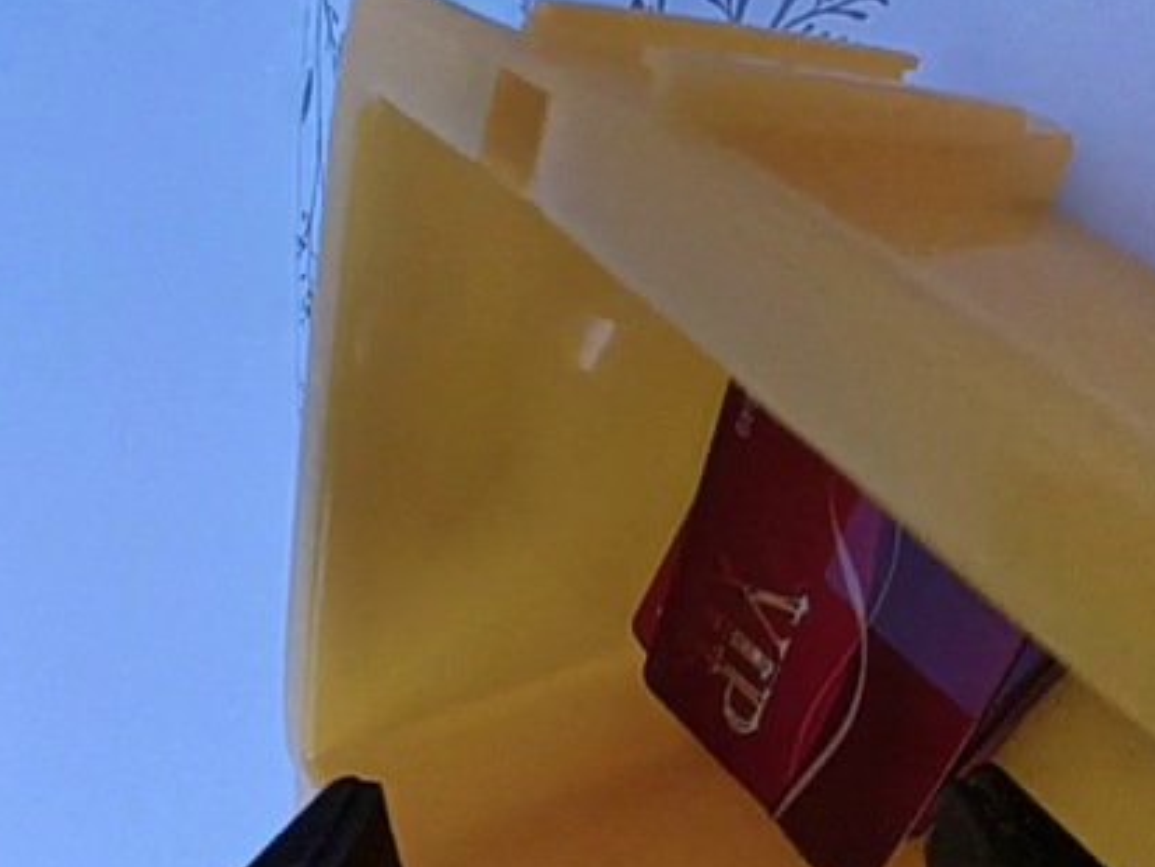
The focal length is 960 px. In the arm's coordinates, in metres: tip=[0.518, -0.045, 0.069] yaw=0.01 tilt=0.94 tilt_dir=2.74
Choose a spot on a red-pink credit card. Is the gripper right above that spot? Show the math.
Red-pink credit card: at (823, 655)
Spot straight below the gripper: (890, 706)
Error right in the picture: about -0.012 m
Error up in the picture: about 0.004 m
Picture right, in the arm's axes = (cos(yaw), sin(yaw)) = (cos(0.01), sin(0.01)) = (1.000, 0.010)
Picture up, in the arm's axes = (-sin(yaw), cos(yaw)) = (-0.010, 1.000)
Move = error right * picture right + error up * picture up = -0.012 * (1.000, 0.010) + 0.004 * (-0.010, 1.000) = (-0.012, 0.004) m
Target = tip + move = (0.518, -0.045) + (-0.012, 0.004) = (0.506, -0.041) m
Length of the move = sqrt((-0.012)^2 + 0.004^2) = 0.013 m
Lined up (within 0.02 m)? 0.013 < 0.02, so yes
